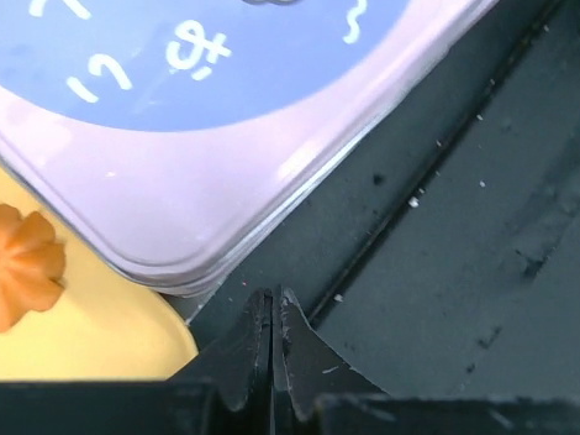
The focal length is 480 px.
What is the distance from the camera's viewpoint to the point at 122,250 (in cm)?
12.0

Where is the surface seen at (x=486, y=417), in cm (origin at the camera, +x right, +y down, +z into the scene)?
(1.3, 1.4, 3.3)

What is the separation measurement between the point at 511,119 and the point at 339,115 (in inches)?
4.95

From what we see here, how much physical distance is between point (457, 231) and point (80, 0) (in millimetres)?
164

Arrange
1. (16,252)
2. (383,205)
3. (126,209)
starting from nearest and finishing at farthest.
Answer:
1. (126,209)
2. (16,252)
3. (383,205)

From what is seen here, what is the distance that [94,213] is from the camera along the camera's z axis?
0.122 metres

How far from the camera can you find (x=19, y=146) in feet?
0.408

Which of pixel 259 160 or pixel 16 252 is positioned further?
pixel 16 252

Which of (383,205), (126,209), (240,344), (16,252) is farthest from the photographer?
(383,205)

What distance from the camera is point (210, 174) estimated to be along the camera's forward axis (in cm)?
12.7

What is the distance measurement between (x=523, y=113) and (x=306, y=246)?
12.0cm

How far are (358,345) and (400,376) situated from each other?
21 mm

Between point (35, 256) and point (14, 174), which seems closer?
point (14, 174)

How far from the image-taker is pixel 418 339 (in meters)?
0.195

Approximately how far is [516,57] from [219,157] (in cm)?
17.3

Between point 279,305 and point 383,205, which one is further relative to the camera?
point 383,205

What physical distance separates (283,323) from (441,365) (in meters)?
0.109

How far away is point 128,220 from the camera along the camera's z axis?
122 millimetres

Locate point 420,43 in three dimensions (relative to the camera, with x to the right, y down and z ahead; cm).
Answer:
(3.8, -5.0, 14.4)

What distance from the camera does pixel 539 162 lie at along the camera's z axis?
0.221 metres

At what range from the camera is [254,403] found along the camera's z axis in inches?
2.63

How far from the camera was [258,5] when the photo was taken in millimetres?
142

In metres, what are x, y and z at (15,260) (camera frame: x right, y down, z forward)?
(-0.098, 0.015, 0.166)
